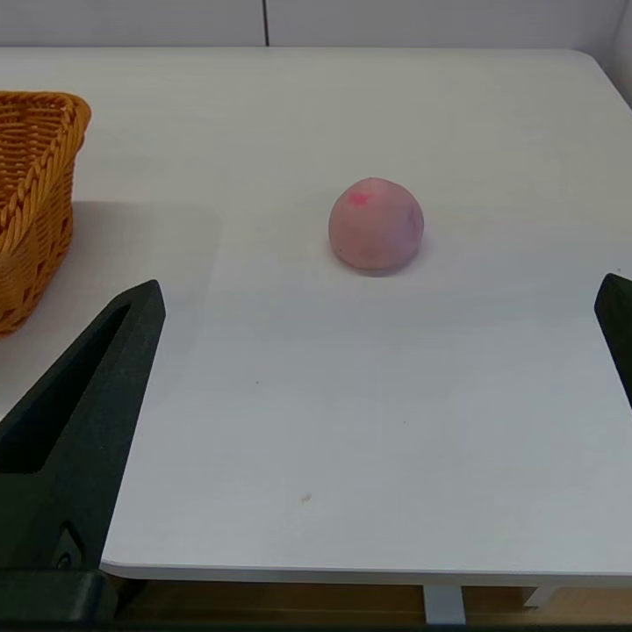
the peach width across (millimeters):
61
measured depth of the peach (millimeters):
350
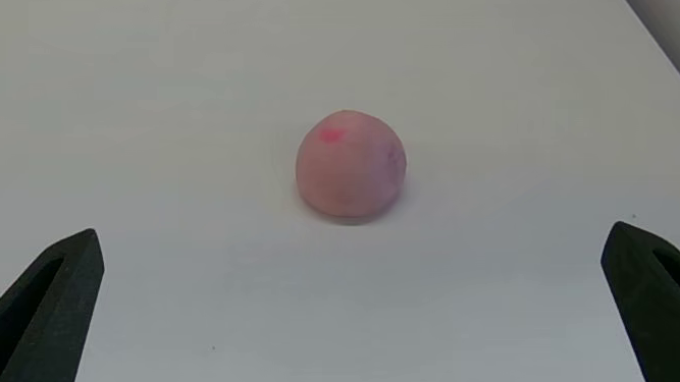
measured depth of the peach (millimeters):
349
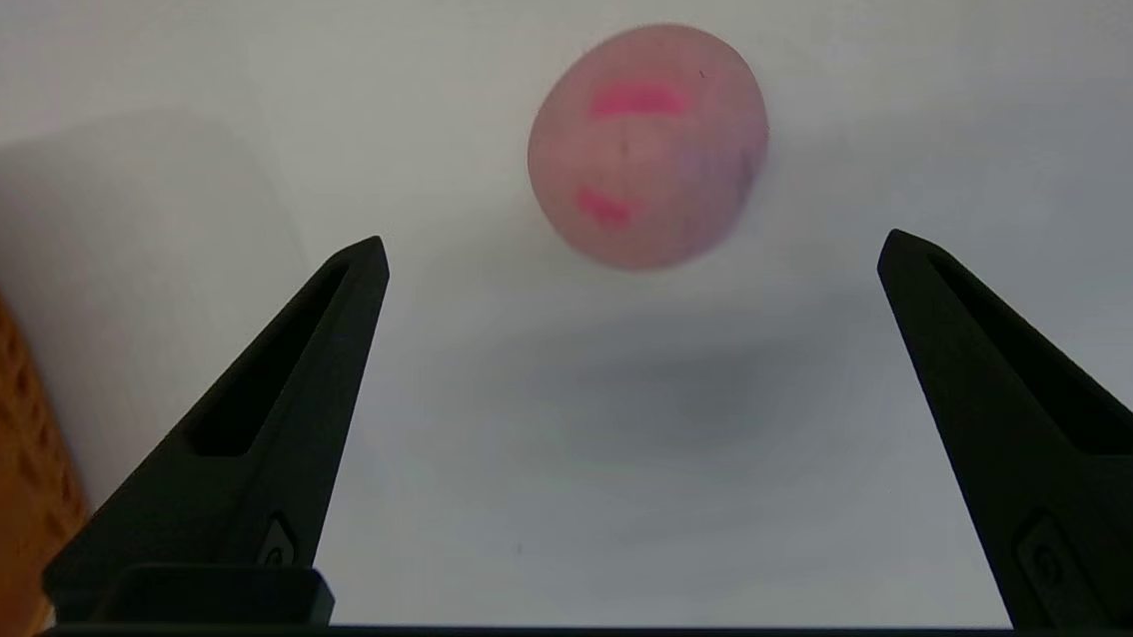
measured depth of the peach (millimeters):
209
